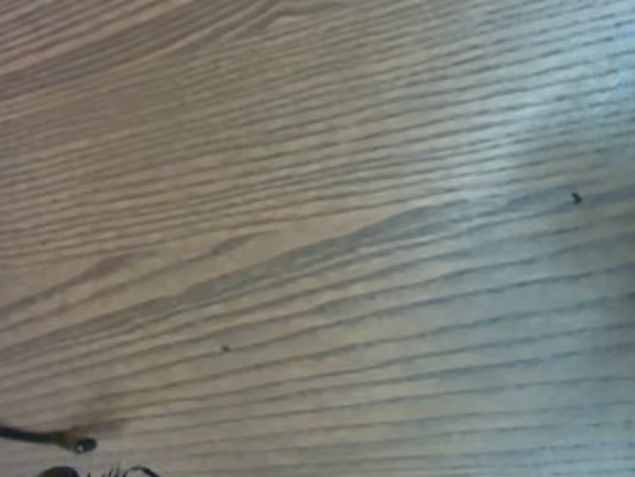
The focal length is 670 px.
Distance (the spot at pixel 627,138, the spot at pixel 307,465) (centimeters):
20.1
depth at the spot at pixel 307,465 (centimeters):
31.0
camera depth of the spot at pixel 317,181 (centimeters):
27.7
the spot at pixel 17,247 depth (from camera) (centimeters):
37.0
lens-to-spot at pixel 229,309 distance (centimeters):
31.3
